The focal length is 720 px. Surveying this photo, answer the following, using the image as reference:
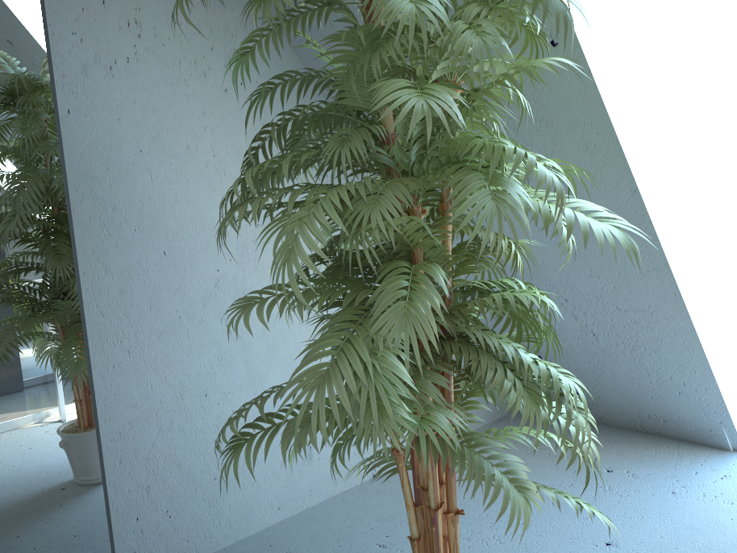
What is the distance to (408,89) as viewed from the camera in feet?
4.06

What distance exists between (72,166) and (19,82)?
0.89 feet

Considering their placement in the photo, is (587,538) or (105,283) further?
(587,538)

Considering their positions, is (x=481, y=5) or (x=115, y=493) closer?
(x=481, y=5)

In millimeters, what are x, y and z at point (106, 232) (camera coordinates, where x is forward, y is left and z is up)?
(2237, 822, 138)

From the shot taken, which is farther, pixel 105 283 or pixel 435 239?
pixel 105 283

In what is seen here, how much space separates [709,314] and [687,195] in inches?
19.4

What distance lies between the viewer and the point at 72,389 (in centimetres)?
220

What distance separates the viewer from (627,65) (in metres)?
2.22

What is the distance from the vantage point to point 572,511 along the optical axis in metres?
2.63

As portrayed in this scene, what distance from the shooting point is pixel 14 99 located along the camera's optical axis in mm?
2052

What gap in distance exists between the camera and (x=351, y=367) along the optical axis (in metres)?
1.31

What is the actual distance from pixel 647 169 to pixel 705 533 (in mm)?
1228

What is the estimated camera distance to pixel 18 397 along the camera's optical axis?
2092 millimetres

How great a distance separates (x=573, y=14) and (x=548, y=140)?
0.46 metres

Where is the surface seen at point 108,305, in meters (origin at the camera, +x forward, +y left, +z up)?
(2.25, 0.82, -0.09)

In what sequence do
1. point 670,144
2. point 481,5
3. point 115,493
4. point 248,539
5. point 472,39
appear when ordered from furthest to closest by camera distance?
1. point 248,539
2. point 670,144
3. point 115,493
4. point 481,5
5. point 472,39

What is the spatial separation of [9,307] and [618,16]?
2.00 m

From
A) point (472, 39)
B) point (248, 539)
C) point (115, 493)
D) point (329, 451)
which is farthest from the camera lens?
point (329, 451)

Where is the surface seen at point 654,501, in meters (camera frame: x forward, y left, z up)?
(2.66, -1.06, -0.83)

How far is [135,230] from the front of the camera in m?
2.30

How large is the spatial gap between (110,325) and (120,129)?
621 millimetres

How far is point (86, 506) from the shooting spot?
224 centimetres
